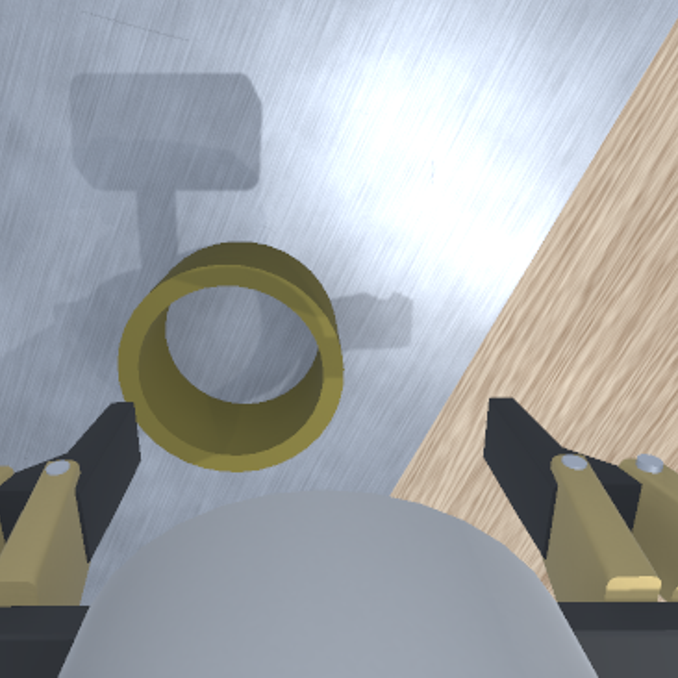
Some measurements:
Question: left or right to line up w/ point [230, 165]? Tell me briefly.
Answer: My answer: left.

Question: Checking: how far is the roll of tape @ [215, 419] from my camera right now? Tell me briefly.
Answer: 262 millimetres from the camera.

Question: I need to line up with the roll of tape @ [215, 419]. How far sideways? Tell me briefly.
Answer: 43 millimetres left, approximately.

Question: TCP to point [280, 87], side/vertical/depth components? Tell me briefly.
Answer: Roughly 11 millimetres left, 95 millimetres up and 121 millimetres forward.

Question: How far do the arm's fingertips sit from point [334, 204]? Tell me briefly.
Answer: Something like 131 millimetres.

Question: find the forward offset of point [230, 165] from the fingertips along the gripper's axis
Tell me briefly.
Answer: 122 millimetres forward.

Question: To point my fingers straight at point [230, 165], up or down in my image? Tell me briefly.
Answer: Go up to aim at point [230, 165].

